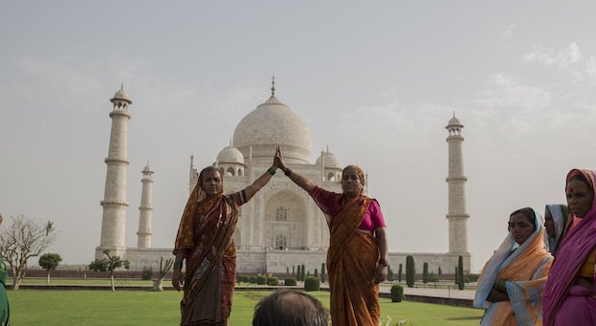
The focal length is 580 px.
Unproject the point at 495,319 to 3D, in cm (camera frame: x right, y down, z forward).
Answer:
(108, 86, 315)

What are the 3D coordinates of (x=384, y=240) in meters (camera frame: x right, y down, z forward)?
(0.54, 0.49, 3.64)

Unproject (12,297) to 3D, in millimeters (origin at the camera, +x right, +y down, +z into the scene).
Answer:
(-5677, 2686, 11604)

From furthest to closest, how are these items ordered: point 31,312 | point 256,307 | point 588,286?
1. point 31,312
2. point 588,286
3. point 256,307

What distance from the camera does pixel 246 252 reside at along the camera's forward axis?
25.8m

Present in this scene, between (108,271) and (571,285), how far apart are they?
23672 millimetres

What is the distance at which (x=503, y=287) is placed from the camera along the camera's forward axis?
3.13 meters

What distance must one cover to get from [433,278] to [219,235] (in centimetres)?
2172

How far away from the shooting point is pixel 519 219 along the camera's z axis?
3167 millimetres

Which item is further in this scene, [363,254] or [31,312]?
[31,312]

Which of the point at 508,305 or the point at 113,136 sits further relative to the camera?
the point at 113,136

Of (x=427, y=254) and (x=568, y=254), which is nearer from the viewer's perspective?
(x=568, y=254)

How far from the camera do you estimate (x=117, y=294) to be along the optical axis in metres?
13.1

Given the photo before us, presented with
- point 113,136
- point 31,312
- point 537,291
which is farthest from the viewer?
point 113,136

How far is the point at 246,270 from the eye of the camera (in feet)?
83.4

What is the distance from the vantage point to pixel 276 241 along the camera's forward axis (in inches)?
1180

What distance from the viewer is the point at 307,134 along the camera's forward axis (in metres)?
33.5

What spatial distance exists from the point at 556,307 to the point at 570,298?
89mm

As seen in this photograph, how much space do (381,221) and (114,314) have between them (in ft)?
19.5

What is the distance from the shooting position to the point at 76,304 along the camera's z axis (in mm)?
10044

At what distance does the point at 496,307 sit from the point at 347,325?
853 mm

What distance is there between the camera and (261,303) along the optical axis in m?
1.63

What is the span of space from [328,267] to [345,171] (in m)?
0.63
